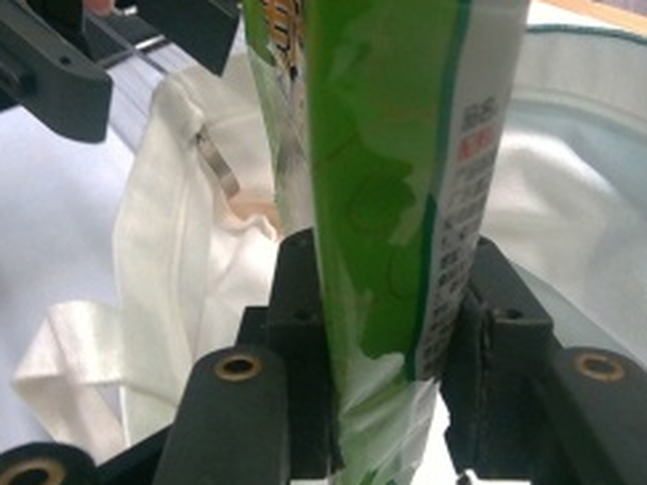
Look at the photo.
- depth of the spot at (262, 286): 23.6 centimetres
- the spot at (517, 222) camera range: 22.0 centimetres
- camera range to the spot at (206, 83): 23.8 centimetres
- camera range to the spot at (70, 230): 35.3 centimetres
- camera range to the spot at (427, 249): 6.4 centimetres
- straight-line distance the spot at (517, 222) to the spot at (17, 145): 37.2 centimetres
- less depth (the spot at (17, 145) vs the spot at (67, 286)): the spot at (67, 286)
